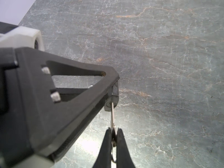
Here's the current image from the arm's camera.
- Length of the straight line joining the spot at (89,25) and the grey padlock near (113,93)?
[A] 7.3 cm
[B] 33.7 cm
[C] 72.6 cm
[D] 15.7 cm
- [B]
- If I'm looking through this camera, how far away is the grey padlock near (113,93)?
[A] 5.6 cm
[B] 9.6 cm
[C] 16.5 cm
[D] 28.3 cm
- [B]
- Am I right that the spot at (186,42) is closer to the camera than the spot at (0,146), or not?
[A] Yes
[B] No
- [B]
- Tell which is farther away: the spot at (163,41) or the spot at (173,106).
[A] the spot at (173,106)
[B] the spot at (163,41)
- [B]
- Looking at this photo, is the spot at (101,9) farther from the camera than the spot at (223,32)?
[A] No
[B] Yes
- [B]
